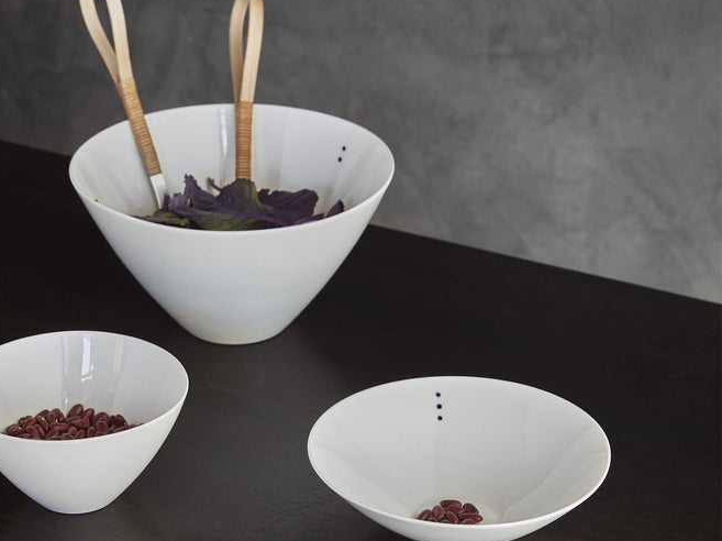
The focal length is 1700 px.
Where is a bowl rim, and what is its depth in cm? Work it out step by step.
Location: (231, 233)
Edge pixels: (68, 174), (391, 176)
Span in the image = sqrt((391 - 68)**2 + (176 - 174)**2) = 323 px
Real span ~ 22.8 cm
Depth = focal length * real span / span in the image = 1700 * 22.8 / 323 = 120.0 cm
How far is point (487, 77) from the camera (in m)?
1.52
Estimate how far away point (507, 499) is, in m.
1.09
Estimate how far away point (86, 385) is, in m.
1.15
